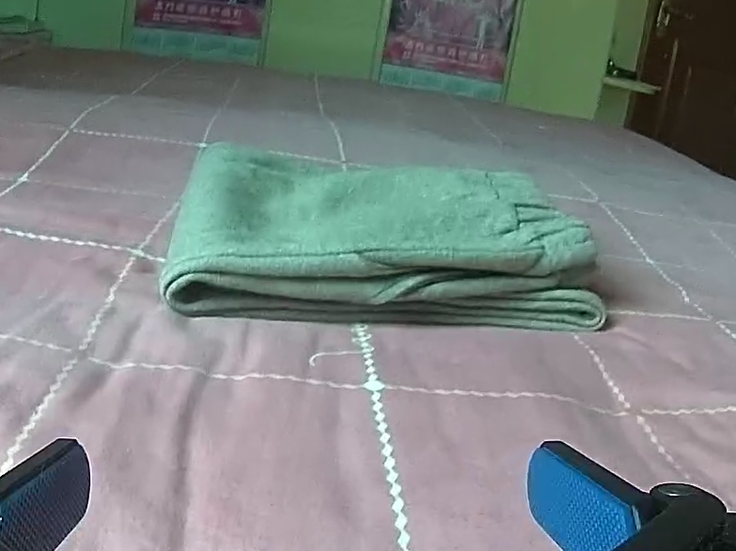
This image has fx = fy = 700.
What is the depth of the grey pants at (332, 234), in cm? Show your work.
Actual size ≈ 30.5 cm
Endpoints: (173, 228), (596, 244)
Size in the image = sqrt((596 - 173)^2 + (244 - 228)^2) = 423 px
Distance from the camera = focal length * actual size / size in the image = 700 * 30.5 / 423 = 50.5 cm
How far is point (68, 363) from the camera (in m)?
0.344
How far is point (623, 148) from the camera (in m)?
1.245
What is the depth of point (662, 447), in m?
0.340
